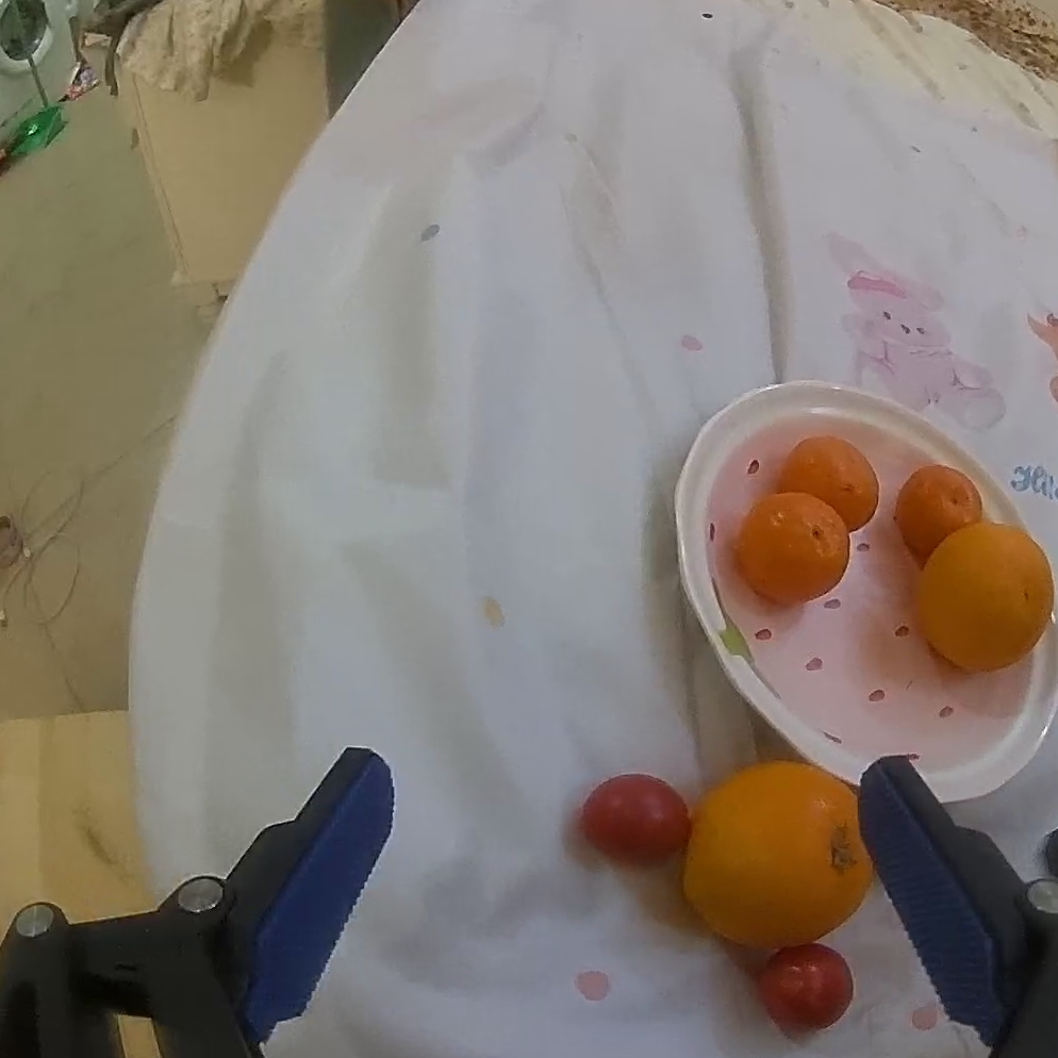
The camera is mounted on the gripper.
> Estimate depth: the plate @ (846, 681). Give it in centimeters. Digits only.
25.5
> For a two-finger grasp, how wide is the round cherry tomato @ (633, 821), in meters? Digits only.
0.034
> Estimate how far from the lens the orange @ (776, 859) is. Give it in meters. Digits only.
0.174
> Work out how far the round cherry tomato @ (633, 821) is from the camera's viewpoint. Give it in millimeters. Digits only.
189
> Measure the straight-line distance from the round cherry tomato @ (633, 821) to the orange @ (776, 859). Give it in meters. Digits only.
0.044
